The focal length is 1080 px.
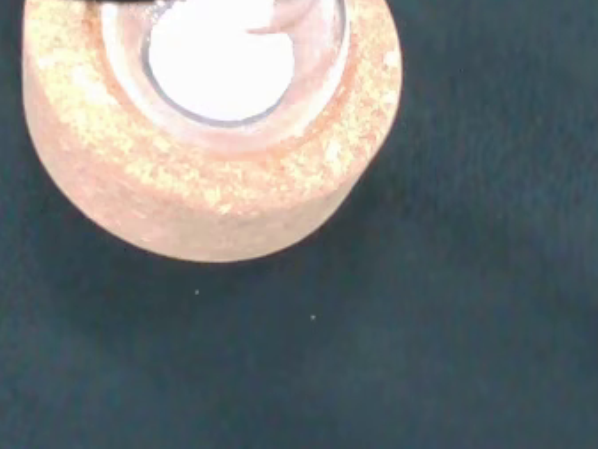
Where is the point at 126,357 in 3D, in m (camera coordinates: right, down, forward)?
(-0.036, 0.028, 0.230)

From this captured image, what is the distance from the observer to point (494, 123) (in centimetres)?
27.7

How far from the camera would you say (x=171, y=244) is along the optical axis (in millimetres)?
235

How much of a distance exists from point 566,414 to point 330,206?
75 millimetres

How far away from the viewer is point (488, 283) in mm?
259

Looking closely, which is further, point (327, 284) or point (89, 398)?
point (327, 284)

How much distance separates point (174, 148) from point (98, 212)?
0.084ft

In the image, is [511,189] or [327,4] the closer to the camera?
[327,4]

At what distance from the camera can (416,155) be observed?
0.268m

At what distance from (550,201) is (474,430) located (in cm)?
6.5

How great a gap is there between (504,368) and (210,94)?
0.304ft

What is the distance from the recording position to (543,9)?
295 millimetres

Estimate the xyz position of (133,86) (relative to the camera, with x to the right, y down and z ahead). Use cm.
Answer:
(-3.3, -2.8, 22.5)

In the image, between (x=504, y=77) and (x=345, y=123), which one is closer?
(x=345, y=123)

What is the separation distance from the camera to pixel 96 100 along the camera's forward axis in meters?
0.220

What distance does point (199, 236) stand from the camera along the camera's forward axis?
0.757ft

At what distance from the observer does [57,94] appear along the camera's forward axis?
21.9 centimetres
